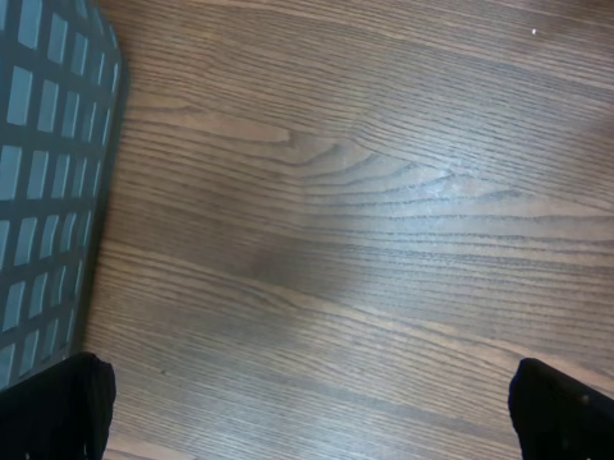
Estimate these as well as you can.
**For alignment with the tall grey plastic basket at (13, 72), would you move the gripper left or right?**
Left

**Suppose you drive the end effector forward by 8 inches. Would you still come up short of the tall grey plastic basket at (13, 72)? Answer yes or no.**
No

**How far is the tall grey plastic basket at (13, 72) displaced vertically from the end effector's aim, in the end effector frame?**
Up 2.2 inches

